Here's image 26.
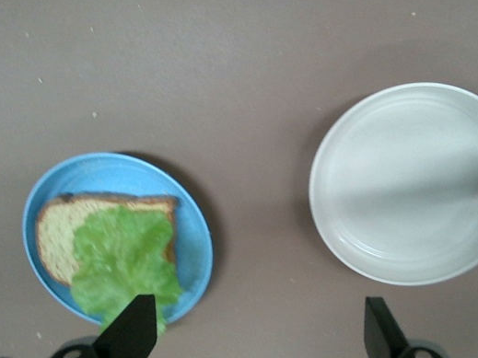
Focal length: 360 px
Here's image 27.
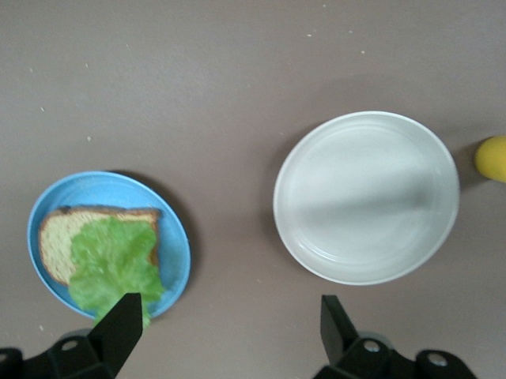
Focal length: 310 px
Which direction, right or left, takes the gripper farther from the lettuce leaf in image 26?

Right

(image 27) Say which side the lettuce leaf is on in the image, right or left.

Left

